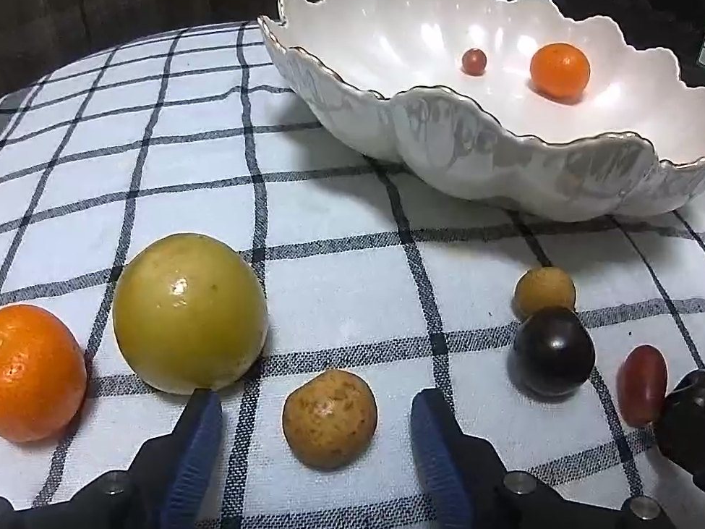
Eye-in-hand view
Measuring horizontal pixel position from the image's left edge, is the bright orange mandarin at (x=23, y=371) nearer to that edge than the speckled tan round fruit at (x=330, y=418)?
yes
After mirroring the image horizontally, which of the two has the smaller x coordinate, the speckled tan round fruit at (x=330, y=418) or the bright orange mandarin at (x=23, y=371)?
the speckled tan round fruit
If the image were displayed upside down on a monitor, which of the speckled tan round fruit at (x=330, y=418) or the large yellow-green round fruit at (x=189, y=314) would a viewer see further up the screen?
the speckled tan round fruit
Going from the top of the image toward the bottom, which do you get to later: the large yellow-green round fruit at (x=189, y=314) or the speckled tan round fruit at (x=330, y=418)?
the speckled tan round fruit
